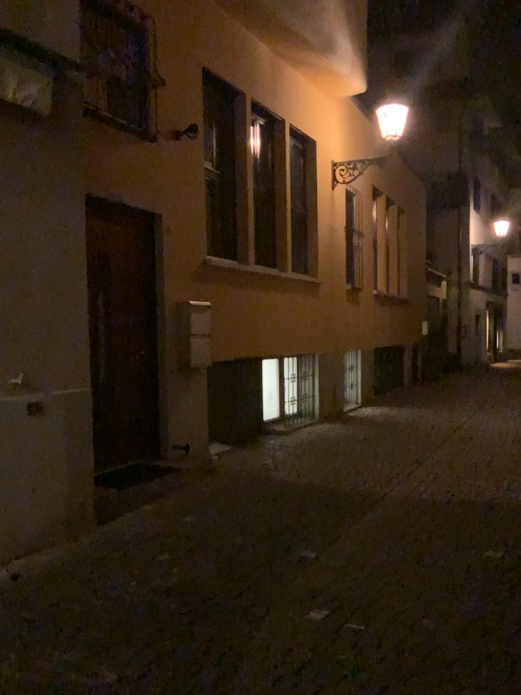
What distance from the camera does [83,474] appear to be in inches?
196

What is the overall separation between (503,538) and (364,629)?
5.30 feet

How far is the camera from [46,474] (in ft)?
15.1

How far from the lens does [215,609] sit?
3663 mm

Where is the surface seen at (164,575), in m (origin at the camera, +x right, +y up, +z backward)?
(-0.55, -1.31, -4.10)

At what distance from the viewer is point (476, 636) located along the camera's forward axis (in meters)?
3.24

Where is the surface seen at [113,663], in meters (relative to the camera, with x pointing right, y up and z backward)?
(-0.63, -1.36, -3.07)

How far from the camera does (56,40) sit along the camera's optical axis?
463 centimetres

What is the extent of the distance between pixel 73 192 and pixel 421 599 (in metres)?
3.35

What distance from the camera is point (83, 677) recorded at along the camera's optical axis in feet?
9.69

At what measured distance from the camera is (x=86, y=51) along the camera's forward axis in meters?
5.01

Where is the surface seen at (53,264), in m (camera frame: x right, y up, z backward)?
(-1.34, 0.54, -4.69)

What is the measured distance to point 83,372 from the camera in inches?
197

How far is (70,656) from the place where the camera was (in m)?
3.12
